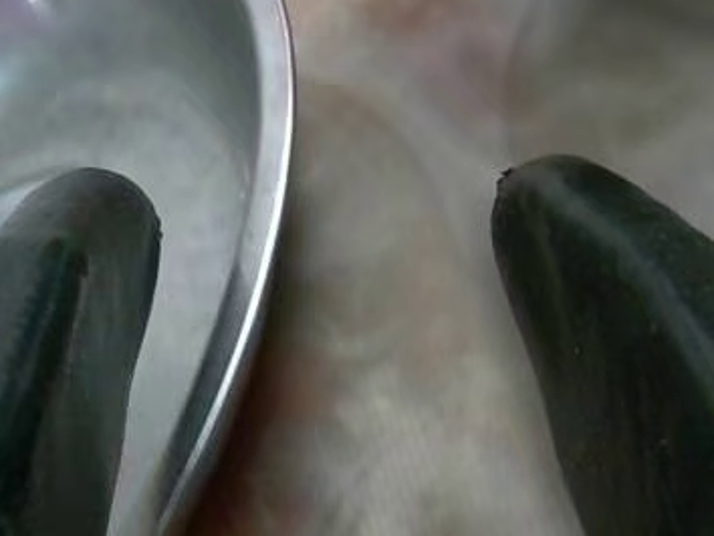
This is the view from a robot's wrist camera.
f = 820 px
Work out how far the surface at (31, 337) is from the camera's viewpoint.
approximately 6.1 centimeters

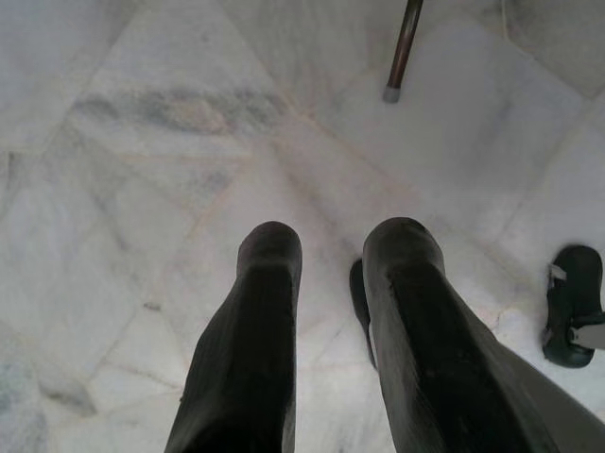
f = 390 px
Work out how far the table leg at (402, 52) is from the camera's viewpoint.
approximately 54.2 centimeters

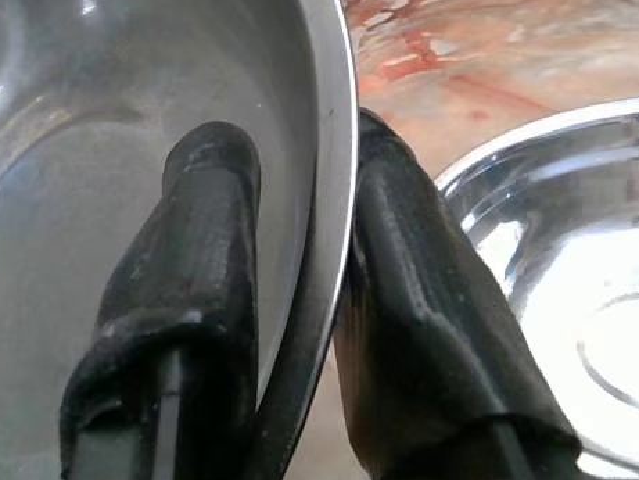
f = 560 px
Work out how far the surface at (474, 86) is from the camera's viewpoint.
approximately 36.8 centimeters

